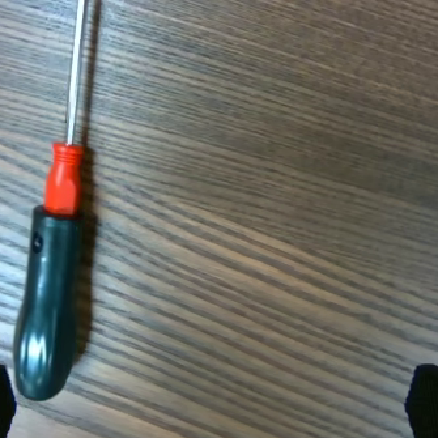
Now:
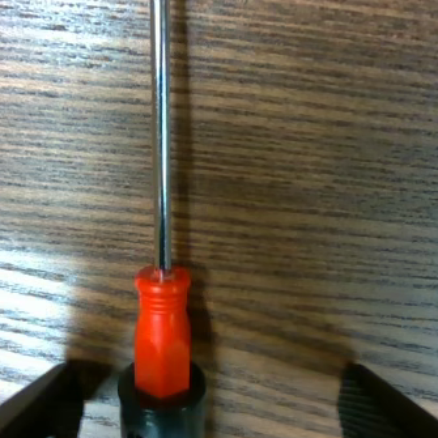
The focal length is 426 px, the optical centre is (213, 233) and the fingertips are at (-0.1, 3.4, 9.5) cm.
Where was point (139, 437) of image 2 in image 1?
[38, 235]
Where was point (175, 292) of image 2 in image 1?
[73, 153]
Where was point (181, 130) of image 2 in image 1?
[89, 70]
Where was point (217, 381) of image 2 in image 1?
[98, 232]
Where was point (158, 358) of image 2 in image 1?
[57, 188]
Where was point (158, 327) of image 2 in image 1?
[60, 171]
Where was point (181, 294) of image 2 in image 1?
[76, 155]
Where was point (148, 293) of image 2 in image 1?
[58, 151]
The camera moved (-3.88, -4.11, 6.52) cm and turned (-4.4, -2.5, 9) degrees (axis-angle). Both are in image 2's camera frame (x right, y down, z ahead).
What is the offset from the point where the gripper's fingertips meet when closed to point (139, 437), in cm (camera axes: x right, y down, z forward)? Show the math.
In image 1: (38, 235)
Lens distortion: small
With the camera's turn undone = (38, 235) rotated by (4.4, 2.5, -9) degrees = (59, 228)
Parallax in y = 228 - 437 = -209 px
Pixels from centre = 228 - 233 = -5 px
Depth = (focal length * move down - pixels from centre * move ahead) / parallax = (426 * (-4.11) - (-5) * 6.52) / (-209) = (-1750.86 - (-32.6)) / (-209) = -1718.26 / (-209) = 8.2 cm
Right of the camera = (x - centre x) * depth / focal length = (139 - 213) * 8.2 / 426 = -1.4 cm
Down from the camera = (y - centre y) * depth / focal length = (437 - 233) * 8.2 / 426 = 3.9 cm
From the fingertips = (right, down, depth) - fingertips = (-1.4, 3.9, 8.2) - (-0.1, 3.4, 9.5) = (-1.3, 0.5, -1.3) cm
Between the fingers? yes
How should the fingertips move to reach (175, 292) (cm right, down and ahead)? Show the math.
In image 1: (73, 153)
Lens distortion: small
With the camera's turn undone = (73, 153) rotated by (4.4, 2.5, -9) degrees = (78, 142)
Parallax in y = 142 - 292 = -150 px
Pixels from centre = 142 - 233 = -91 px
Depth = (focal length * move down - pixels from centre * move ahead) / parallax = (426 * (-4.11) - (-91) * 6.52) / (-150) = (-1750.86 - (-593.32)) / (-150) = -1157.54 / (-150) = 7.7 cm
Right of the camera = (x - centre x) * depth / focal length = (175 - 213) * 7.7 / 426 = -0.7 cm
Down from the camera = (y - centre y) * depth / focal length = (292 - 233) * 7.7 / 426 = 1.1 cm
From the fingertips = (right, down, depth) - fingertips = (-0.7, 1.1, 7.7) - (-0.1, 3.4, 9.5) = (-0.6, -2.3, -1.8) cm
Between the fingers? no
